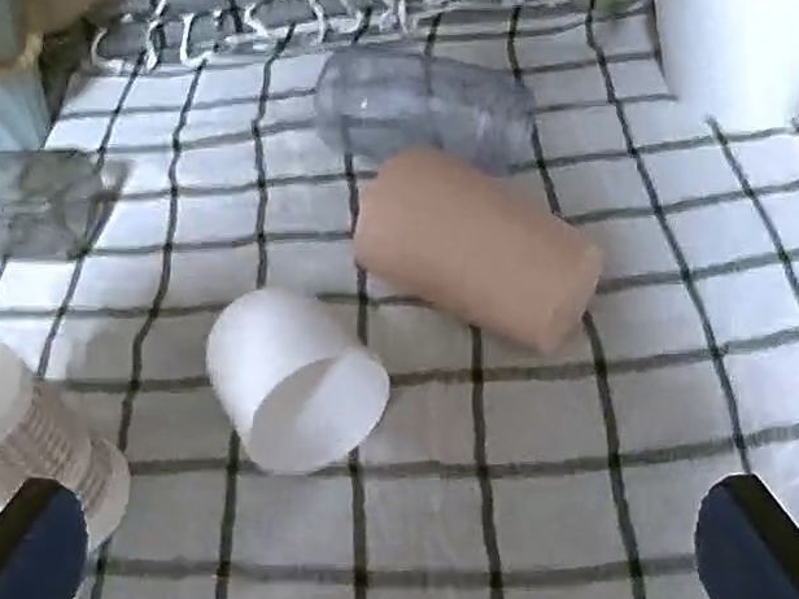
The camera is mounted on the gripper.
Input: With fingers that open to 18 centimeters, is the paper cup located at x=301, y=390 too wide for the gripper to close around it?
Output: no
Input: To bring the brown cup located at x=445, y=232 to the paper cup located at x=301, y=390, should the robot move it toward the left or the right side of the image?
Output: left
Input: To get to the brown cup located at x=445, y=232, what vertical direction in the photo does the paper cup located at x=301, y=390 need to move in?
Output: up
